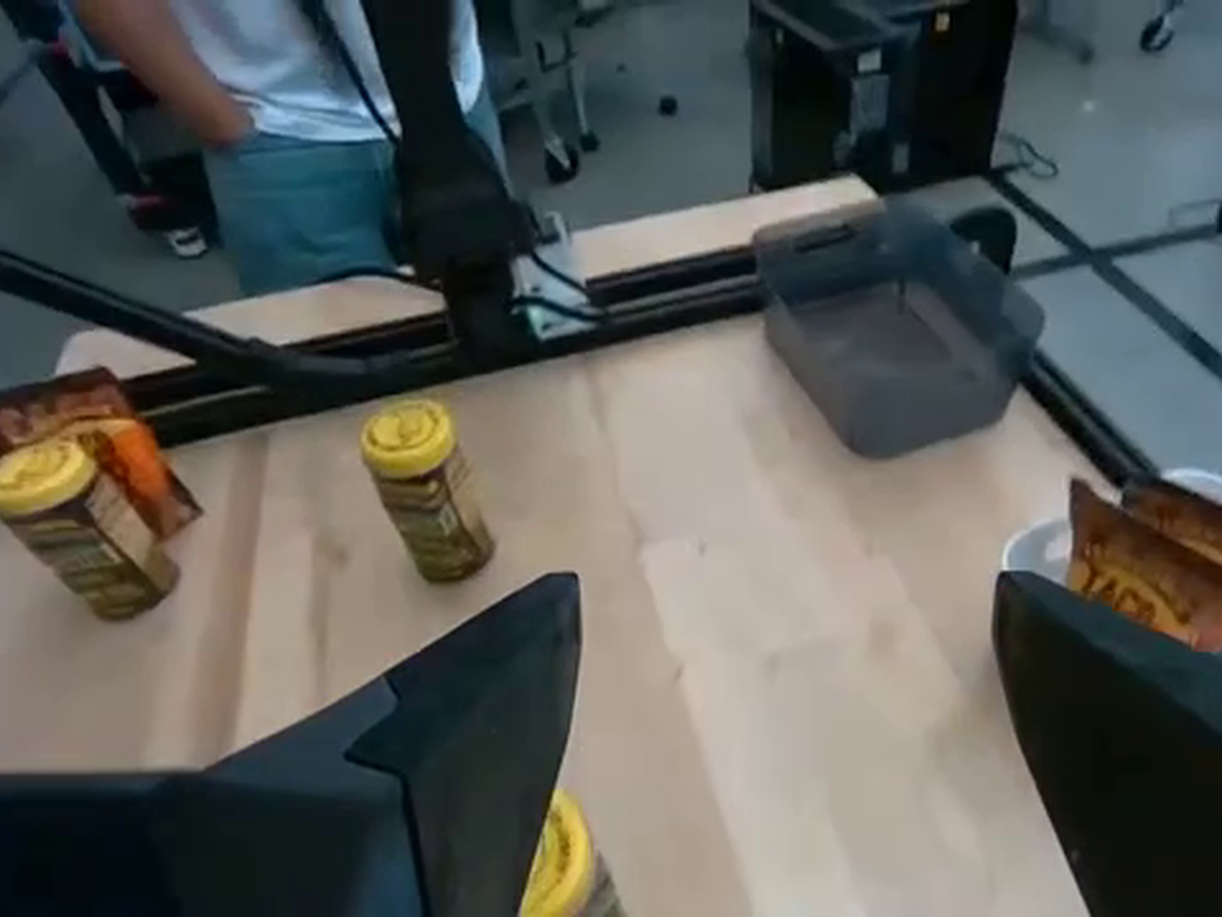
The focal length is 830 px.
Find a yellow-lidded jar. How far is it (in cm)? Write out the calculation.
Position in the image: (413, 457)
Endpoints: (386, 505), (470, 474)
Apparent size = sqrt((470 - 386)^2 + (505 - 474)^2) = 90 px
True size: about 4.8 cm
Depth = focal length * true size / apparent size = 830 * 4.8 / 90 = 44.3 cm
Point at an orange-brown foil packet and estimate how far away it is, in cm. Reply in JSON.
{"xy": [70, 406], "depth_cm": 47.7}
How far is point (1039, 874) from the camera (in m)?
0.364
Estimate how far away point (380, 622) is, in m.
0.483
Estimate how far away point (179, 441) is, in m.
0.608
